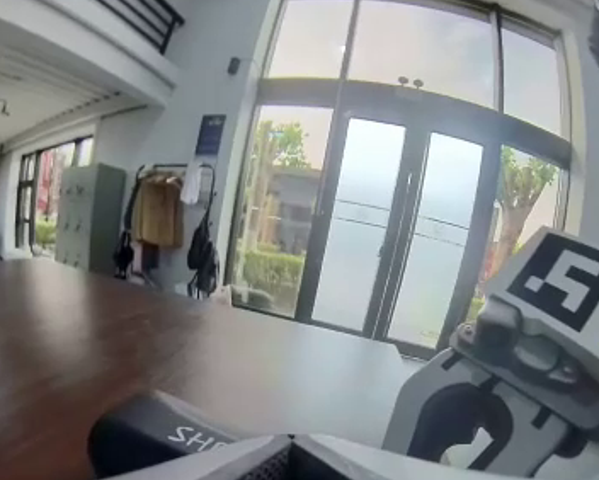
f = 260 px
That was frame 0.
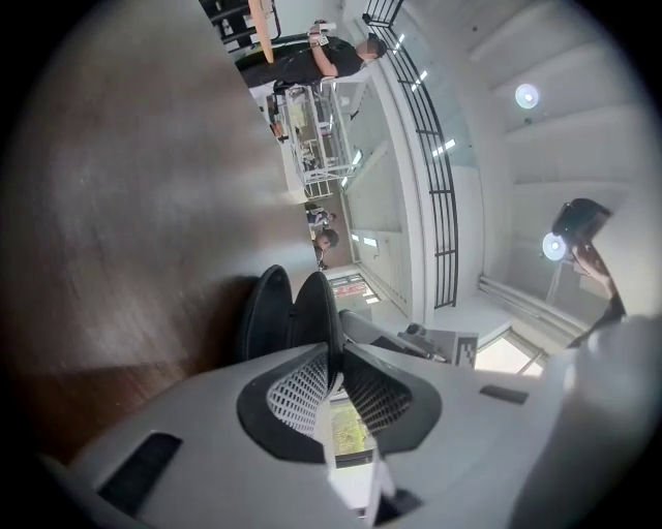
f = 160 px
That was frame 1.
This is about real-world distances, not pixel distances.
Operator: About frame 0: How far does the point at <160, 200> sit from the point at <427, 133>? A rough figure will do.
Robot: 2.8 metres
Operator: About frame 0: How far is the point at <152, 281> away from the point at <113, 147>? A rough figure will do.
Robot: 2.0 metres
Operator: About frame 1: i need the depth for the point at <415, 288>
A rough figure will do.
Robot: 2.9 metres
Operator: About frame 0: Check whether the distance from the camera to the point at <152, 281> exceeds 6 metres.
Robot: no
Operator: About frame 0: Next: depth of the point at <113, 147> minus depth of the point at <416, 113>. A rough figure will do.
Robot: 0.5 metres
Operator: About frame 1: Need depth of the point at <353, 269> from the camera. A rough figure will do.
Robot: 6.7 metres
